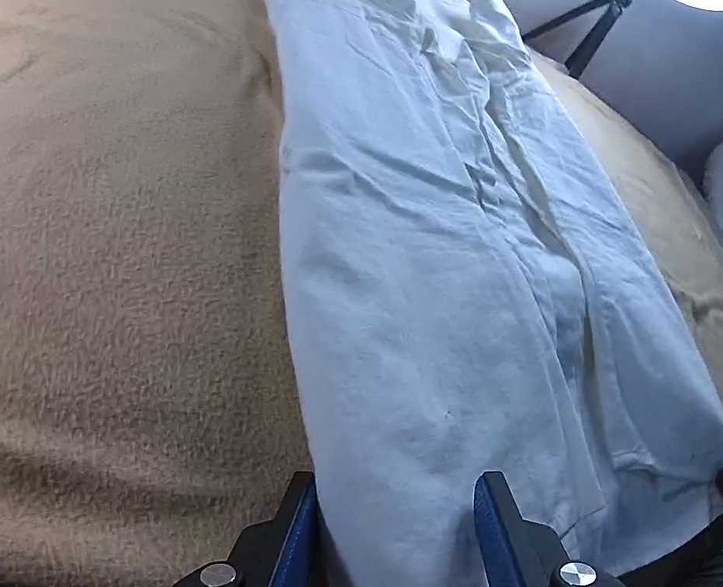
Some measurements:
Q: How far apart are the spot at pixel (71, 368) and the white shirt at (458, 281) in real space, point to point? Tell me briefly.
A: Looks like 4.8 in.
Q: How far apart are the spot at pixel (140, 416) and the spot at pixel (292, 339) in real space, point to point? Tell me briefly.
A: Looks like 1.7 in.
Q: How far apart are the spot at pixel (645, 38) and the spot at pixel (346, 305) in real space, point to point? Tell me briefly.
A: Looks like 32.0 in.
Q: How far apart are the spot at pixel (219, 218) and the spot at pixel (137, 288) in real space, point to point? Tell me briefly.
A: Looks like 1.6 in.
